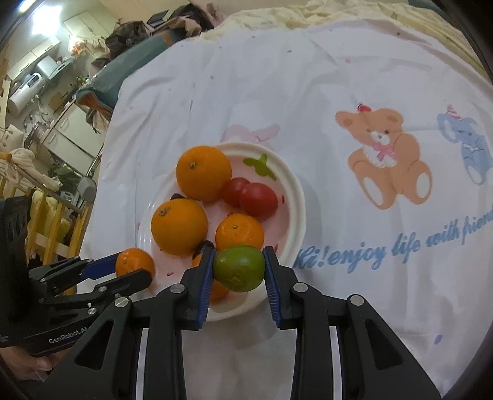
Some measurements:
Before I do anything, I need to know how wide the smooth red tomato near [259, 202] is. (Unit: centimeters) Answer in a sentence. A grasp on the smooth red tomato near [259, 202] requires a jaw opening of about 3.6 cm.
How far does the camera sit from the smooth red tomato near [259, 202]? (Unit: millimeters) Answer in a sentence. The distance between the lens and the smooth red tomato near [259, 202] is 167 mm.
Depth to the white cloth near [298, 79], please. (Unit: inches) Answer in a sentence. The white cloth near [298, 79] has a depth from the camera of 9.6 in.
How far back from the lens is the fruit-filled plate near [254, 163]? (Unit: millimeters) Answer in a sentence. The fruit-filled plate near [254, 163] appears at a camera distance of 205 mm.
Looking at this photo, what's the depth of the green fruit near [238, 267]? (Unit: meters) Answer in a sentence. The green fruit near [238, 267] lies at roughly 0.104 m from the camera.
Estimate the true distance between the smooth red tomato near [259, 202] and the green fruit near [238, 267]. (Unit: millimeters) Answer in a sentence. The distance separating the smooth red tomato near [259, 202] and the green fruit near [238, 267] is roughly 76 mm.
